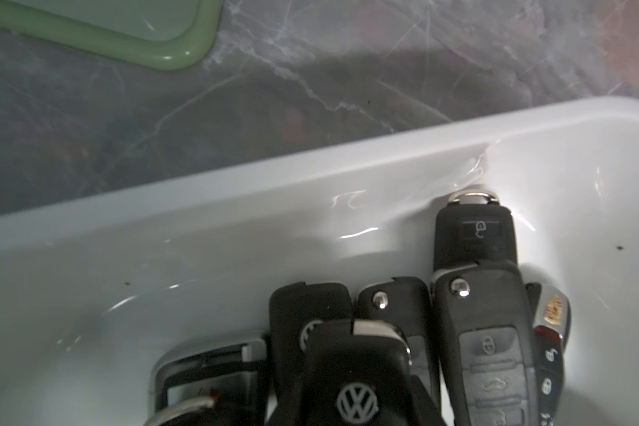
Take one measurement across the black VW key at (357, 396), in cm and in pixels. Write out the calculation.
True span: about 2.9 cm
Endpoints: (304, 396), (410, 396)
Apparent span = 410 - 304 = 106 px
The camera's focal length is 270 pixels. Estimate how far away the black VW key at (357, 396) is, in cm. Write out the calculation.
Distance from the camera = focal length * true span / apparent span = 270 * 2.9 / 106 = 7.4 cm
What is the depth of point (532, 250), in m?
0.134
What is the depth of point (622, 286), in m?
0.108
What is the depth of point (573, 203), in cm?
10.8
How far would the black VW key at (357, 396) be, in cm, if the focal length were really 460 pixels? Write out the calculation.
Distance from the camera = focal length * true span / apparent span = 460 * 2.9 / 106 = 12.6 cm
